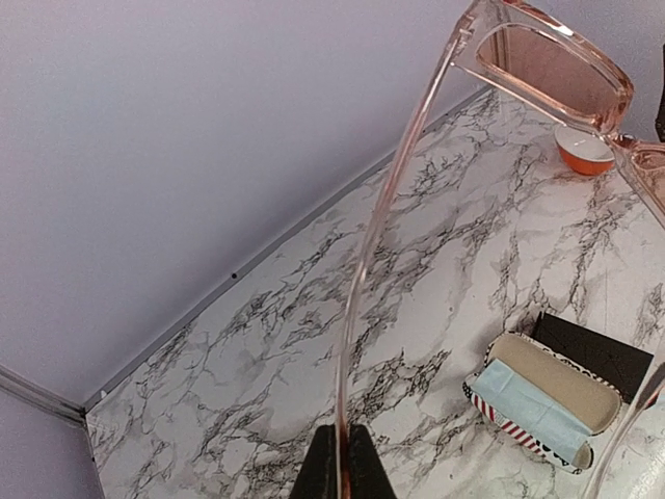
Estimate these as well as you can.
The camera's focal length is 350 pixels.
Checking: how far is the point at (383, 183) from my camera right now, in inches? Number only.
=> 23.4
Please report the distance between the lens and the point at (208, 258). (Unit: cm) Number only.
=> 55.6
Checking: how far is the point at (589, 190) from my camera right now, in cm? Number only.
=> 44.6
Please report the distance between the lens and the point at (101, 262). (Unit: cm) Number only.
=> 44.1
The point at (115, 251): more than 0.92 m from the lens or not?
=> No
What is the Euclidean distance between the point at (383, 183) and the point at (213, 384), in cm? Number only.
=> 42.3
